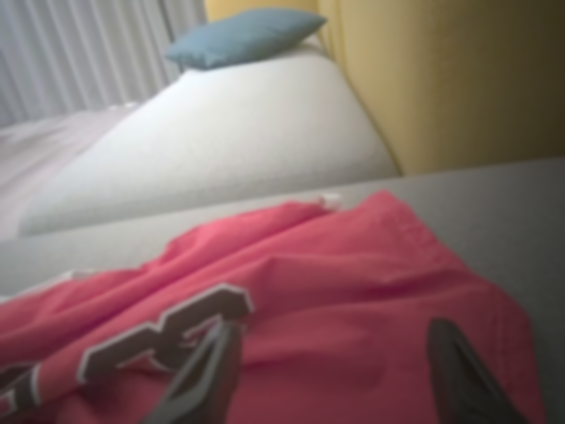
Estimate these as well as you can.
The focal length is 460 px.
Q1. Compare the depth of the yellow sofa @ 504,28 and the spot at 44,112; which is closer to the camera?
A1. the yellow sofa @ 504,28

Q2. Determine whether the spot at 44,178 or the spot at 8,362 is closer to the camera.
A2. the spot at 8,362

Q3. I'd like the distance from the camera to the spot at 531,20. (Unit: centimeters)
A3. ~49.3 cm

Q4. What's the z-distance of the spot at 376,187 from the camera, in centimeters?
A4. ~44.1 cm

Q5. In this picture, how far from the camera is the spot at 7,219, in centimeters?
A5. ~179.9 cm

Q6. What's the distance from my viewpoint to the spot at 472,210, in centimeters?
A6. ~33.5 cm

